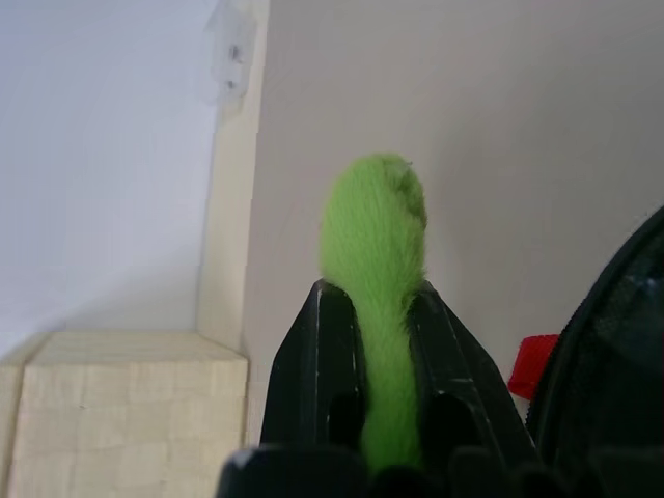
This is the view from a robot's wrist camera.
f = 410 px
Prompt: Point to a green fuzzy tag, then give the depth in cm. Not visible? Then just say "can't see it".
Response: column 374, row 223, 7.5cm

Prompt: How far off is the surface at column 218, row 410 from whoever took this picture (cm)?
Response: 35.1

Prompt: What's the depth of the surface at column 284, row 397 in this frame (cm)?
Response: 5.9

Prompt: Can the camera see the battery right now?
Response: no

